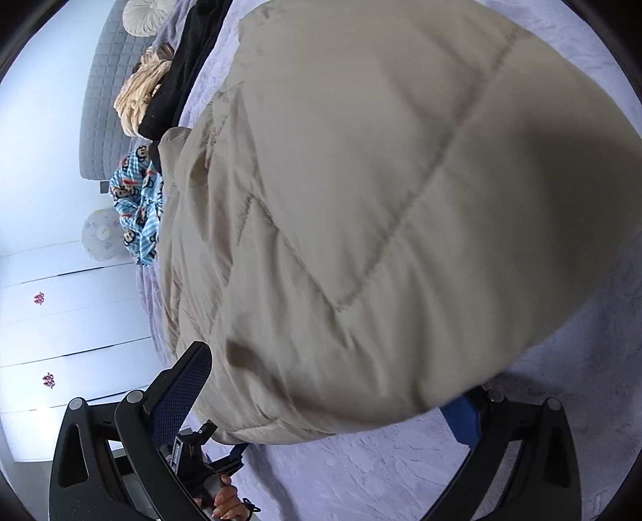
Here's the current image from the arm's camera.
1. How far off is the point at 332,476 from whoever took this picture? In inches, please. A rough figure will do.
That's 7 in.
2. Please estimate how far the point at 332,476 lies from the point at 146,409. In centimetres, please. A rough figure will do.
Roughly 20 cm in a straight line.
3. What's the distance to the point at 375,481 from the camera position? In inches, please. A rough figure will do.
Roughly 6 in from the viewpoint.
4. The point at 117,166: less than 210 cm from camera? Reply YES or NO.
YES
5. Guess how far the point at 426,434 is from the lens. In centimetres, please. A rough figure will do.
Depth: 11 cm.
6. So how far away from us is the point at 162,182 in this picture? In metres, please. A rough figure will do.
Roughly 0.53 m from the viewpoint.
